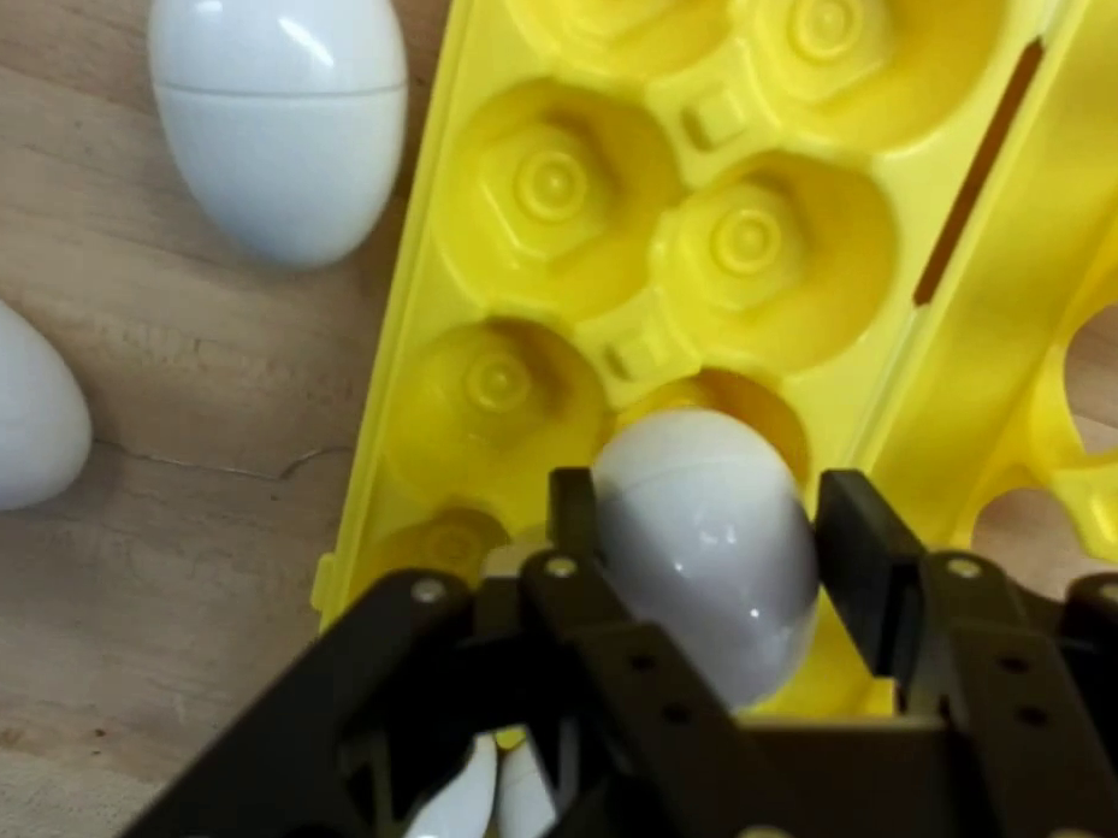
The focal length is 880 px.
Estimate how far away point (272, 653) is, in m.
0.242
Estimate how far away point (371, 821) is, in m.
0.096
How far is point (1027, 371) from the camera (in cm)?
20.5
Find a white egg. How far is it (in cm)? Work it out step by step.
Location: (703, 515)
Edge pixels: (613, 440), (810, 637)
Size in pixels = √((810 - 613)² + (637 - 440)²) = 279 px
Physical size ≈ 5.1 cm
Distance from the camera = focal length × physical size / size in pixels = 880 × 5.1 / 279 = 16.1 cm
